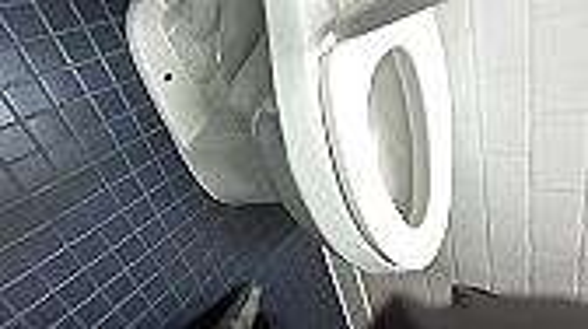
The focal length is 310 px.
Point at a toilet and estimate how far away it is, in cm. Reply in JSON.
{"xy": [295, 82], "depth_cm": 33.6}
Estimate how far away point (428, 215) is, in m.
0.54
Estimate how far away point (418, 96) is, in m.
0.52
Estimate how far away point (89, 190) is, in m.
0.57
